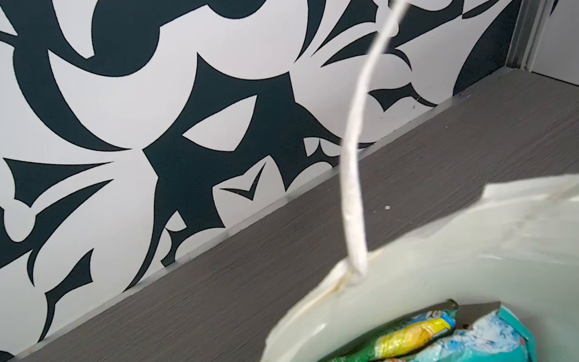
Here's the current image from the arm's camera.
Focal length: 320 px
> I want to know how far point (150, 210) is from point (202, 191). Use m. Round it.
~0.08 m
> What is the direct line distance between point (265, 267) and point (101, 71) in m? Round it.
Close to 0.31 m.
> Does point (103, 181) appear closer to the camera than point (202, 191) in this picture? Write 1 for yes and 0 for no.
1
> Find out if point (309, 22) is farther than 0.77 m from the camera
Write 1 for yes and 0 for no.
0
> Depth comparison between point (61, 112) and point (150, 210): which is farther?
Farther: point (150, 210)
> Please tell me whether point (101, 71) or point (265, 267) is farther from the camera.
Probably point (265, 267).
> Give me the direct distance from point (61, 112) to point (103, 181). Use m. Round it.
Looks like 0.09 m.
